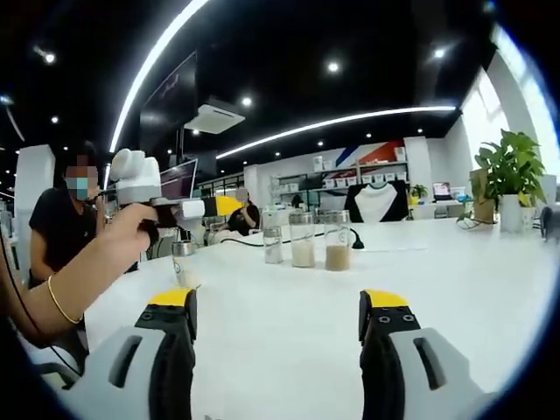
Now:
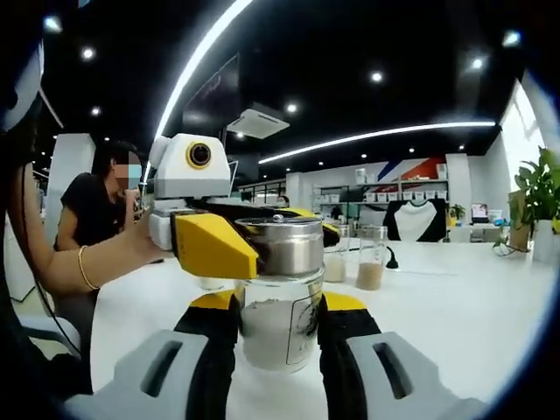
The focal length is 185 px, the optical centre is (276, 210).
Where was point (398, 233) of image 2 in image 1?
[360, 215]
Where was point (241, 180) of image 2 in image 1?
[200, 177]
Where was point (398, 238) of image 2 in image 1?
[361, 220]
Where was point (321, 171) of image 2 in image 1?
[278, 162]
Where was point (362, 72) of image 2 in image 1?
[319, 63]
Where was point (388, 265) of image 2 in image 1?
[353, 246]
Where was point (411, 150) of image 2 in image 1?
[368, 135]
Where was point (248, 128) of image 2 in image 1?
[204, 124]
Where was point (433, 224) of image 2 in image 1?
[394, 204]
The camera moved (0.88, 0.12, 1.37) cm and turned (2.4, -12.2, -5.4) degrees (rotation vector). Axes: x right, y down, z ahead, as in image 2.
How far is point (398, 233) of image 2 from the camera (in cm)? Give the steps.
In image 1: (360, 215)
Lens distortion: too large to triangulate
Depth by eye ≈ 98.1 cm
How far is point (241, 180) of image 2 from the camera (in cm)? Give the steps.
In image 1: (200, 177)
Lens distortion: too large to triangulate
Depth by eye ≈ 207.5 cm
